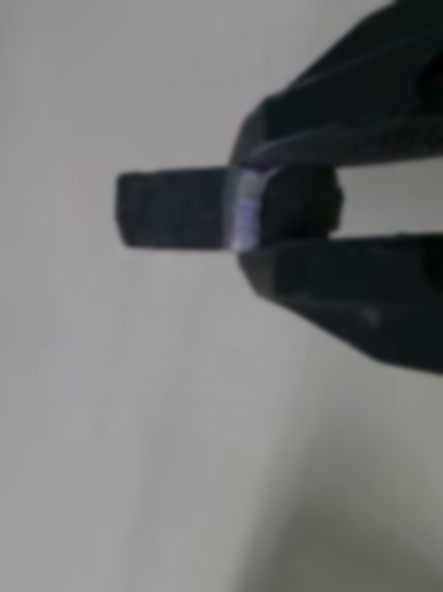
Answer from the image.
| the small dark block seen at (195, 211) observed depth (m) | 0.10 |
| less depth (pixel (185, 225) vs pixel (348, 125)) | pixel (348, 125) |
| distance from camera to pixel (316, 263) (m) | 0.07 |
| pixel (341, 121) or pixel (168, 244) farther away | pixel (168, 244) |
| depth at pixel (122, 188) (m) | 0.11 |
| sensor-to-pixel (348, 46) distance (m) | 0.07 |
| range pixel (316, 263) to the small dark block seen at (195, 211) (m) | 0.03 |
